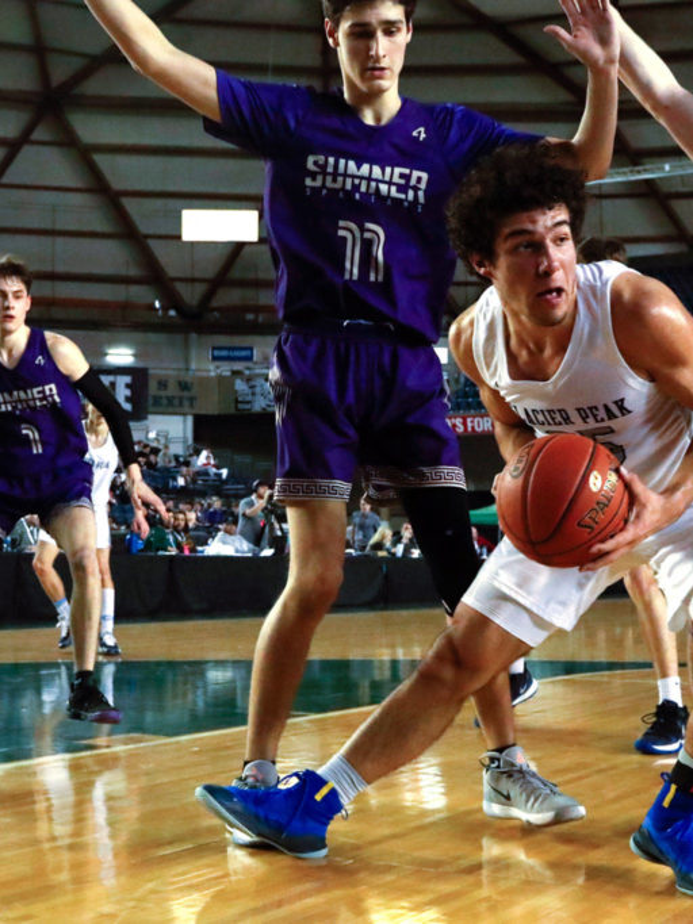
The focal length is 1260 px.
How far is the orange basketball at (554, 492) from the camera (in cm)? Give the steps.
Endpoints: (495, 500), (632, 500)
Actual span ≈ 27.0 cm
Apparent span = 632 - 495 = 137 px
Depth = focal length * actual span / apparent span = 1260 * 27.0 / 137 = 248.3 cm
